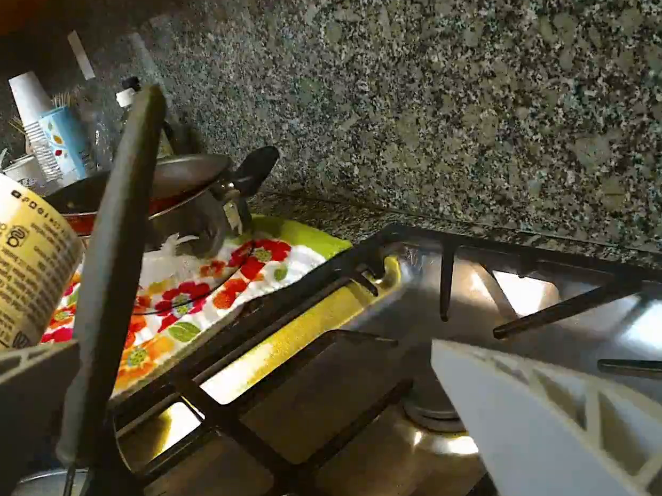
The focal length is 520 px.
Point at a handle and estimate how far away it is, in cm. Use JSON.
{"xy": [114, 275], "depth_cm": 15.6}
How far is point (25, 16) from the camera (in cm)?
134.6
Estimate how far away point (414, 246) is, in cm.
43.6
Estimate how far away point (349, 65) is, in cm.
51.5
